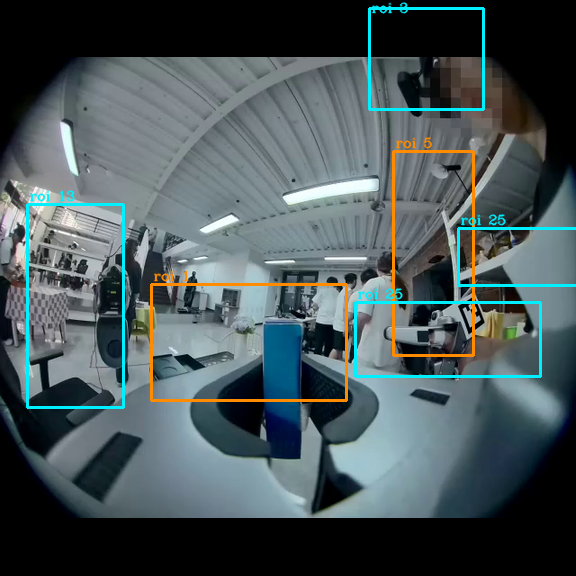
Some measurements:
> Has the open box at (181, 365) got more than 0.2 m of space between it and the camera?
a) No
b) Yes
b
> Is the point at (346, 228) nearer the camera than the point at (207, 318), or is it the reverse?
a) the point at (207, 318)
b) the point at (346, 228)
b
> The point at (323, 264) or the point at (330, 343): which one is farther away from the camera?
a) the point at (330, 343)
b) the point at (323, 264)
b
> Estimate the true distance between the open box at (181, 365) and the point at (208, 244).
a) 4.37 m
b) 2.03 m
a
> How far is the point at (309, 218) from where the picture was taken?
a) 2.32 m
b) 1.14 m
a
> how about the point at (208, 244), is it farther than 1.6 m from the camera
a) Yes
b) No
a
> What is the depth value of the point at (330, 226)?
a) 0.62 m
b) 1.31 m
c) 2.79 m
c
